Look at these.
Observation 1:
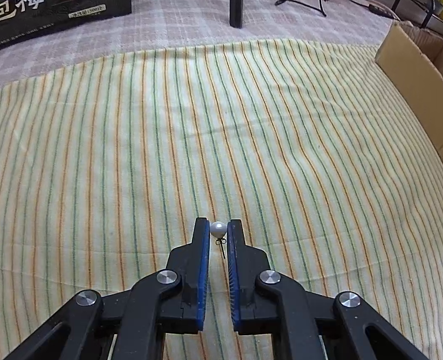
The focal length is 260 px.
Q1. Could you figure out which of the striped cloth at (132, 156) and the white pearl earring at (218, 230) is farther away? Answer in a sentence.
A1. The striped cloth is farther.

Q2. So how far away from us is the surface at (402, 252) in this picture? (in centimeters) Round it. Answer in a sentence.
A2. I'd estimate 15 cm.

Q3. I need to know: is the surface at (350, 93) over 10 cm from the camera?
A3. Yes.

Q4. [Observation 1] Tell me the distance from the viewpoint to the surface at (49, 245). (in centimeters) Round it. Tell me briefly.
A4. Roughly 12 cm.

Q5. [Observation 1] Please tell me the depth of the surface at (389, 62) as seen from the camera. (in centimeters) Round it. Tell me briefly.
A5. Roughly 24 cm.

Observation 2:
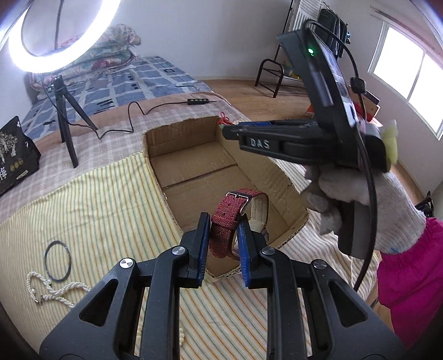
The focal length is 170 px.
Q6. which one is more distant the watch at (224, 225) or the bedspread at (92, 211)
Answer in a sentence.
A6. I'd go with the bedspread.

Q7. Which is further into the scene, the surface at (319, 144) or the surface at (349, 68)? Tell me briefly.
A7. Farther: the surface at (349, 68)

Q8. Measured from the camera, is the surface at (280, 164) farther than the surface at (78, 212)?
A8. Yes.

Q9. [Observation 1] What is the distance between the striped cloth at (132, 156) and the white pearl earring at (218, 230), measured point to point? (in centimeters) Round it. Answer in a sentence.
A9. My estimate is 8 cm.

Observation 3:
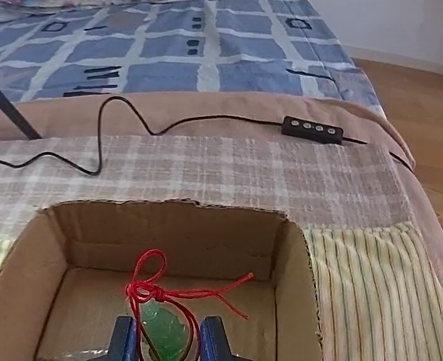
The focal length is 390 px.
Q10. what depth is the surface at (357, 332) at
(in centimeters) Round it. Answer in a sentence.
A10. That's 24 cm.

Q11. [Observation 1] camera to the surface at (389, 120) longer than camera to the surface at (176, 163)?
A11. Yes.

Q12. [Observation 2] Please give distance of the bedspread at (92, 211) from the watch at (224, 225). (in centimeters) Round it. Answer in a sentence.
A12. I'd say 24 cm.

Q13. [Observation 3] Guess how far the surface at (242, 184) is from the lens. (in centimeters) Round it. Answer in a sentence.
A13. Its depth is about 36 cm.

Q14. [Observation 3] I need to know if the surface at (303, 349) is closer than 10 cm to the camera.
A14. No.

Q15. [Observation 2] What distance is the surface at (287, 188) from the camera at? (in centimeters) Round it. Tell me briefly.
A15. Depth: 26 cm.

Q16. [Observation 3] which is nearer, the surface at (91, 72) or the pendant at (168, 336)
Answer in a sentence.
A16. The pendant at (168, 336) is closer.

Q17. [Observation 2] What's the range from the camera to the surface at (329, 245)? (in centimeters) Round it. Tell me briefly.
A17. About 24 cm from the camera.

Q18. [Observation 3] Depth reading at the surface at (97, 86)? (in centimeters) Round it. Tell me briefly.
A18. About 55 cm from the camera.

